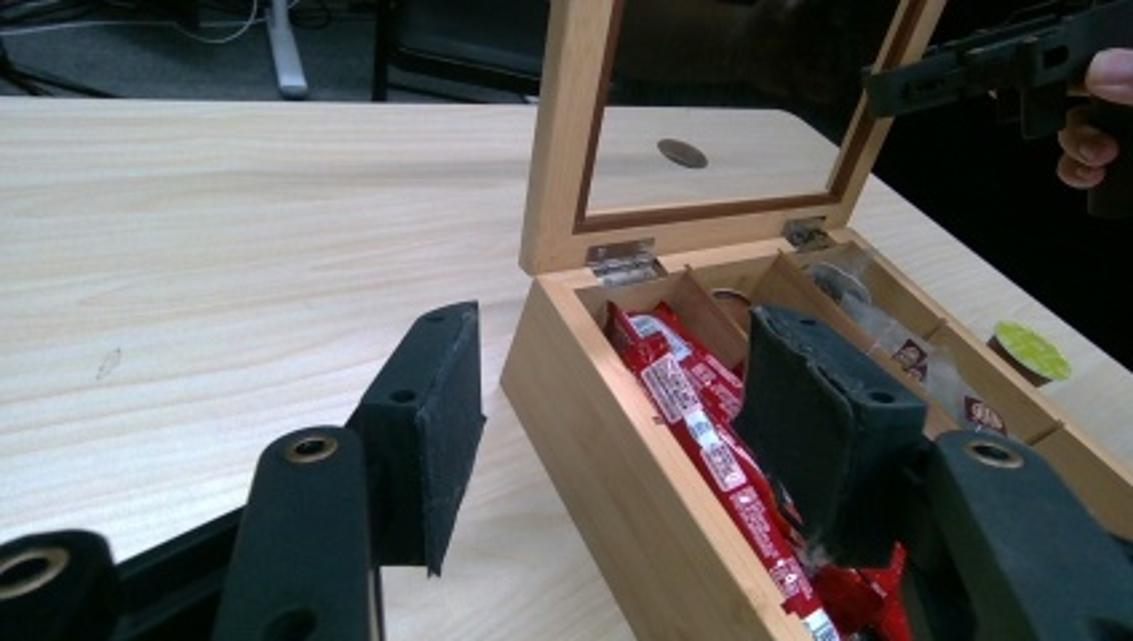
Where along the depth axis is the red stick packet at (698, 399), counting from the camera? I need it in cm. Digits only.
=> 21.7
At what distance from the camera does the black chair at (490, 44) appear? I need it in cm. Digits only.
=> 110.2
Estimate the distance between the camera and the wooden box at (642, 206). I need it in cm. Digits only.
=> 27.0
